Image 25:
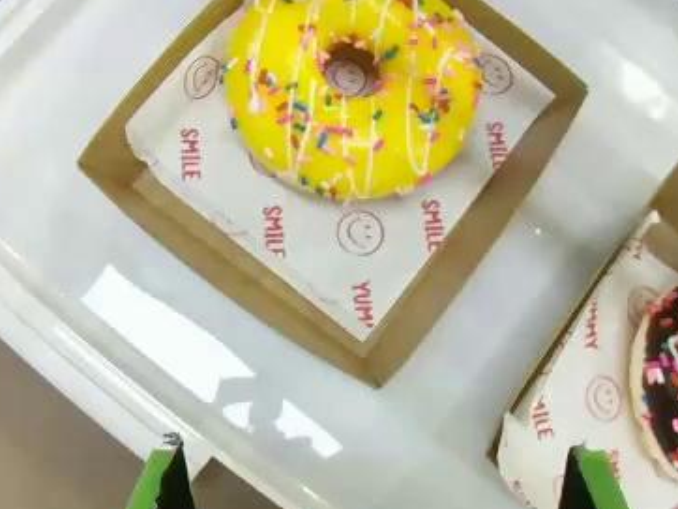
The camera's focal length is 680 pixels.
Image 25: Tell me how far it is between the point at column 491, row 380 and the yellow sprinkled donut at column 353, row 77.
12.4 centimeters
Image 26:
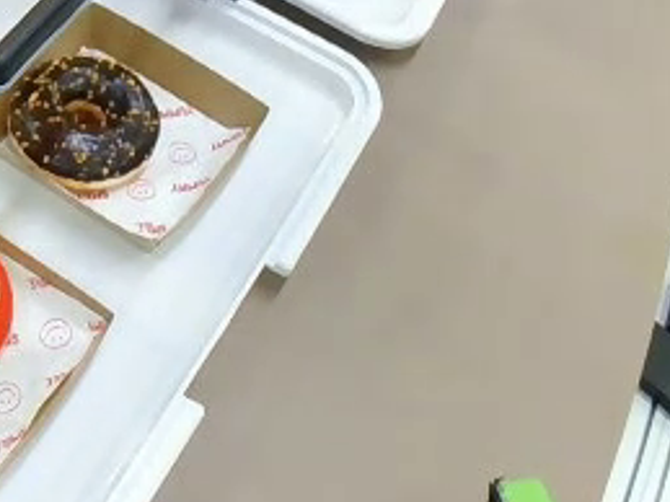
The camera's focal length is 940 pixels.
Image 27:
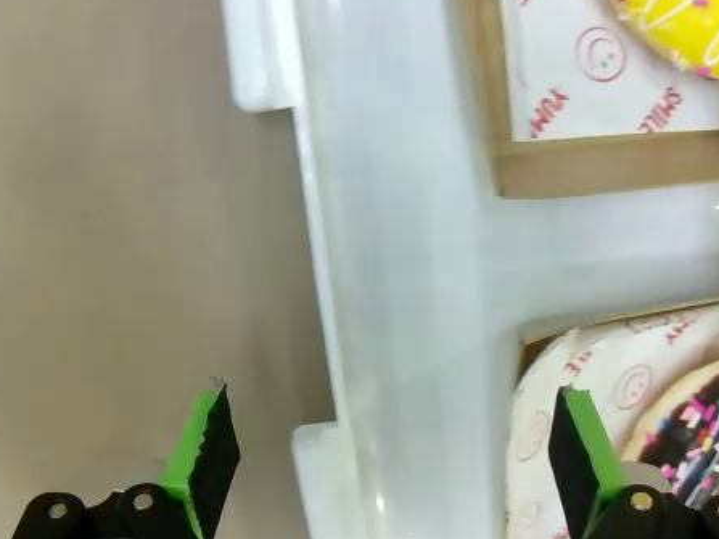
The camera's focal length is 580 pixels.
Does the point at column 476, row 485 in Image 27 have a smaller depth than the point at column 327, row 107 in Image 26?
Yes
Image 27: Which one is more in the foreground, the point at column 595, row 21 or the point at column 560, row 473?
The point at column 560, row 473
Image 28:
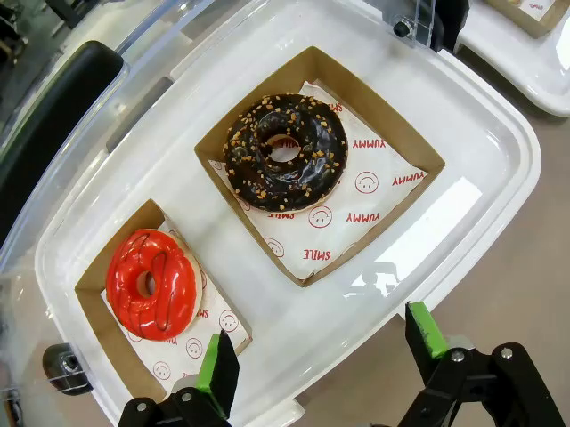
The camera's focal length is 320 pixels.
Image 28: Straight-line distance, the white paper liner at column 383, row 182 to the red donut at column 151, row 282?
20.2 centimeters
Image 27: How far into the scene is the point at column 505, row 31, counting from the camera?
16.3 centimeters
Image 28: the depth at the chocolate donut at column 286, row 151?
23.6 centimeters
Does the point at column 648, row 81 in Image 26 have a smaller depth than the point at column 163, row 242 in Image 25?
No
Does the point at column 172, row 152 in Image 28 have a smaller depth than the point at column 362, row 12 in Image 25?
No
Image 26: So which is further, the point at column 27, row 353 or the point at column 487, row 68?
The point at column 487, row 68
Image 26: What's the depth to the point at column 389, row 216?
61.9 centimeters
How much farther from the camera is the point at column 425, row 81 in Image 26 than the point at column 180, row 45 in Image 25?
45.7 centimeters
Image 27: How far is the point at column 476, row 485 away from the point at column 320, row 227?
11.3 centimeters
